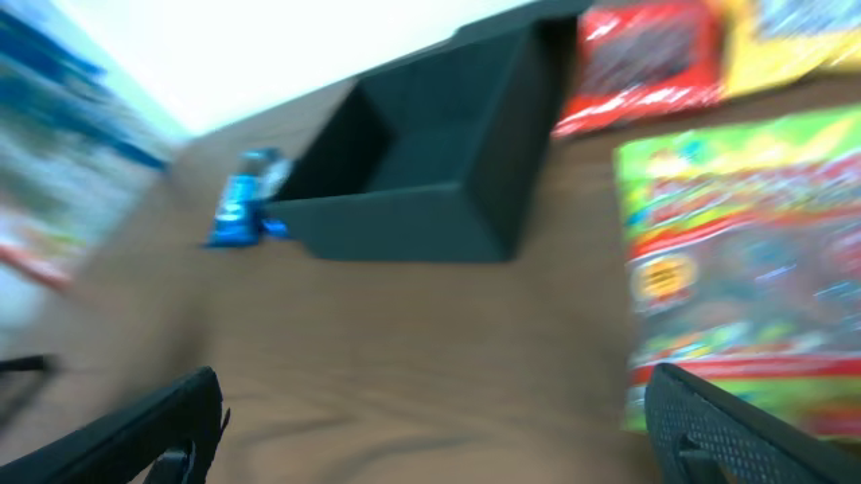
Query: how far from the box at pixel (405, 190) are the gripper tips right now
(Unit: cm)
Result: 18.2 cm
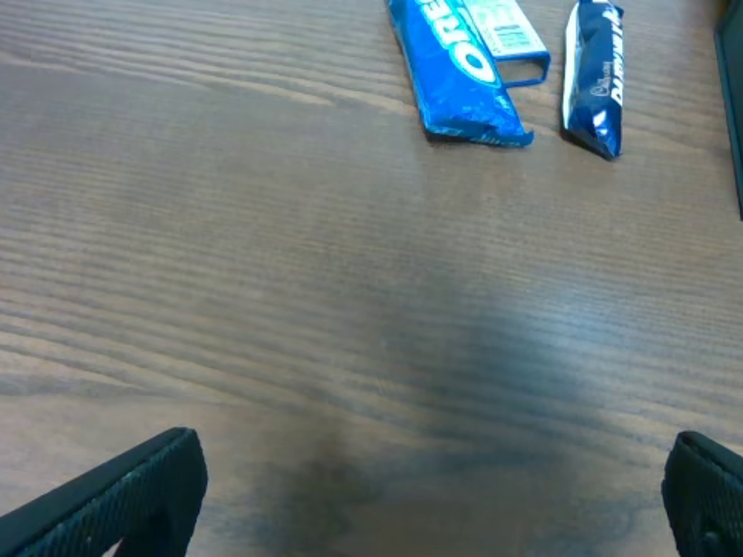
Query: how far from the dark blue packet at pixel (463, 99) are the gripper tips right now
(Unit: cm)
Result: 20.1 cm
